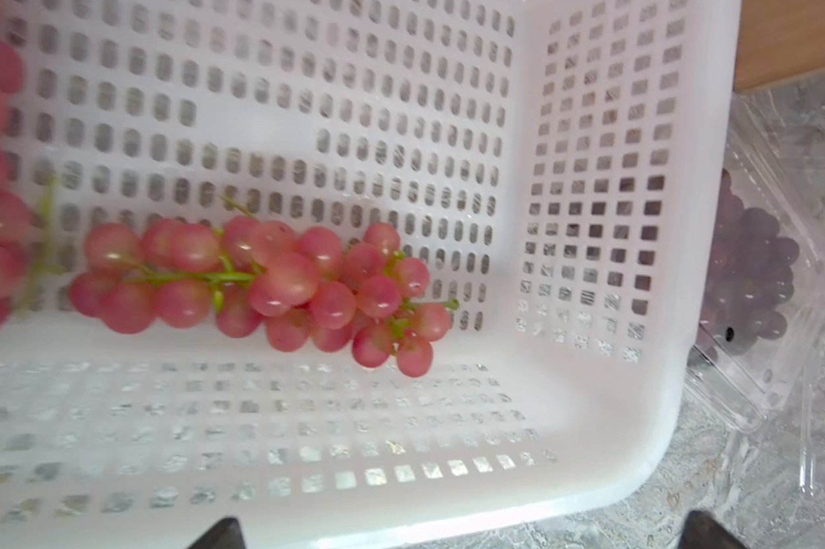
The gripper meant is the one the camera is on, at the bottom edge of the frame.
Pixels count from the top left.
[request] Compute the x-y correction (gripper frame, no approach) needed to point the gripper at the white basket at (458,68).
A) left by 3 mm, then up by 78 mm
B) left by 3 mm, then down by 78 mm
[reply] A
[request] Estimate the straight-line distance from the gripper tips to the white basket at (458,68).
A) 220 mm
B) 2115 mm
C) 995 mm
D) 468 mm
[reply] A
